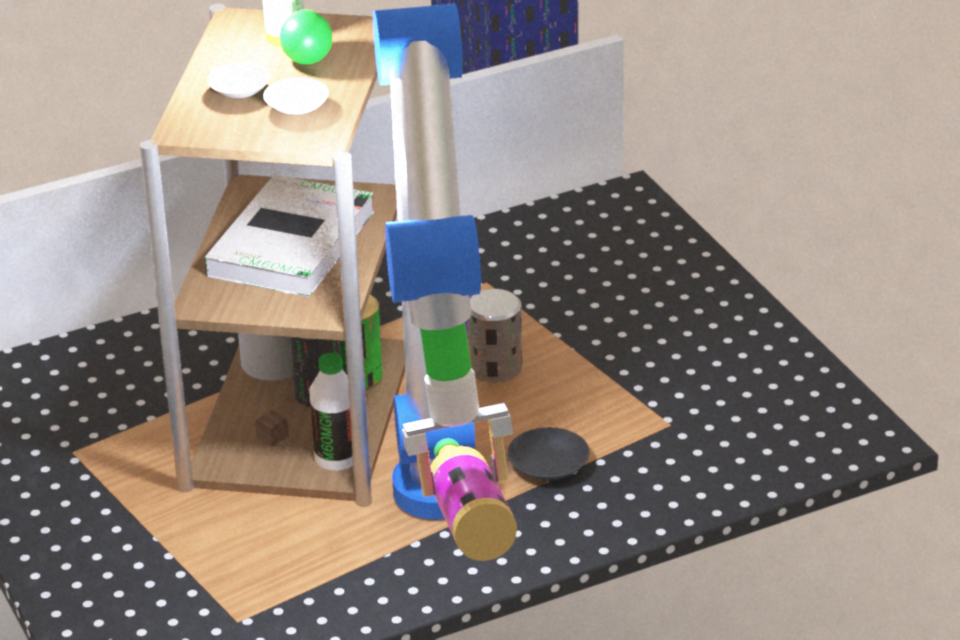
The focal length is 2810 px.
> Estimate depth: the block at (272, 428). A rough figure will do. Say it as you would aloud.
Three hundred sixty-eight centimetres.
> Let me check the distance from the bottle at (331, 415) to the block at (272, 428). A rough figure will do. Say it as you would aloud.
Twelve centimetres.
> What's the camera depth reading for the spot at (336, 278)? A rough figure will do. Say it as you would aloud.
Three hundred fifty-six centimetres.
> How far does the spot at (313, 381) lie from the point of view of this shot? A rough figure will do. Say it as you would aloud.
Three hundred seventy-three centimetres.
